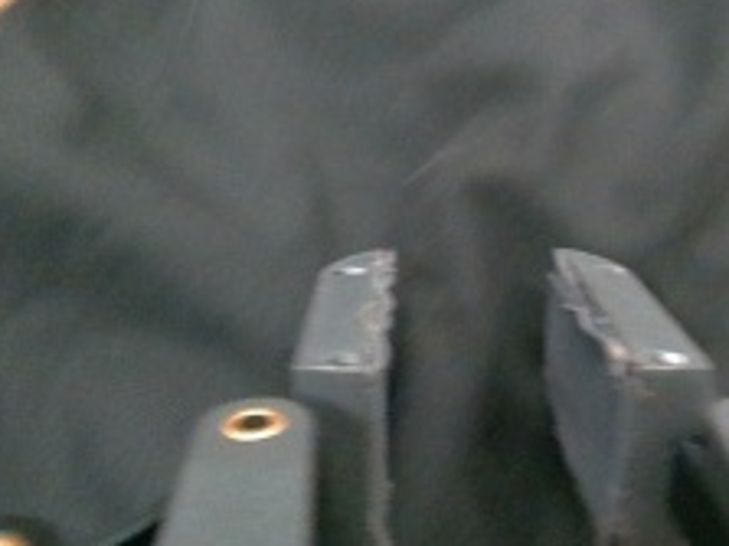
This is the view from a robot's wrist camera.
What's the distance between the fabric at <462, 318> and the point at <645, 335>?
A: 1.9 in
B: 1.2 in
A

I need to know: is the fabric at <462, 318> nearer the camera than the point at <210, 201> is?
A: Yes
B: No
A

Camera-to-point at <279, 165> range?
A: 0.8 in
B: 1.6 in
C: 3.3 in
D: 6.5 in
D

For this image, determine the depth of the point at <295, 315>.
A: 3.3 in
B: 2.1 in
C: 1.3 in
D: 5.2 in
D

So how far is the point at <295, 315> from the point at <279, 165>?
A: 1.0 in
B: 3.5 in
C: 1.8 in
C

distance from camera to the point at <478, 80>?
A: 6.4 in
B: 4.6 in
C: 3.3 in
A

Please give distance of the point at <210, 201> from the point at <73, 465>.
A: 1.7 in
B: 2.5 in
B

